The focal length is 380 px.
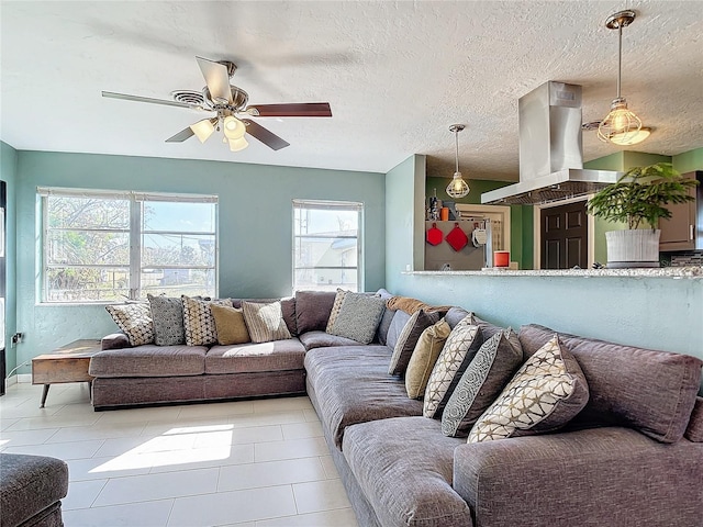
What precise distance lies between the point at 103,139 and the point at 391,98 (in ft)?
9.54

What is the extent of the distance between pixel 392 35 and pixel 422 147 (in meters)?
2.04

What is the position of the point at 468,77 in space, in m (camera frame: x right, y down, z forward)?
(0.77, -1.22, 2.51)

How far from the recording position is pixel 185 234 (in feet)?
15.0

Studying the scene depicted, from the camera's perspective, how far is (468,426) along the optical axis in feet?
5.38

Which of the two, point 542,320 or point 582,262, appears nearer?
point 542,320

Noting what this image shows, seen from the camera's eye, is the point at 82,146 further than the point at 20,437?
Yes

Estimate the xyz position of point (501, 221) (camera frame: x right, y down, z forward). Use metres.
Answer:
(2.20, -0.62, 5.62)

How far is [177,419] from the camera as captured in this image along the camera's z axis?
307 cm

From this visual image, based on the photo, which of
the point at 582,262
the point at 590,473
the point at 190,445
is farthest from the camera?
the point at 582,262

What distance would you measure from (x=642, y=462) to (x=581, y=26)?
79.2 inches

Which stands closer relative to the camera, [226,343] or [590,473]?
[590,473]

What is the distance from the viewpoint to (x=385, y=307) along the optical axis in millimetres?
4004

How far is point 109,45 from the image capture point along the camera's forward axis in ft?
7.00

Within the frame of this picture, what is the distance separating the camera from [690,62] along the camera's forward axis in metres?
2.31

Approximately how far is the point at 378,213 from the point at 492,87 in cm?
261

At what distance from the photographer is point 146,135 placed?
12.0 feet

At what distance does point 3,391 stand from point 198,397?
2015 millimetres

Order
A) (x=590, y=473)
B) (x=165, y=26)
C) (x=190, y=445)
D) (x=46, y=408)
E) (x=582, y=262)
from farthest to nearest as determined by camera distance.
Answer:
(x=582, y=262)
(x=46, y=408)
(x=190, y=445)
(x=165, y=26)
(x=590, y=473)

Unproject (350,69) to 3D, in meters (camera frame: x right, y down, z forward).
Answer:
(0.00, -1.22, 2.40)

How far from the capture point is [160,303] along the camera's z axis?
12.4 feet

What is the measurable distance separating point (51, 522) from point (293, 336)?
279 cm

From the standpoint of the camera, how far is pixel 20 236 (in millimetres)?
4090
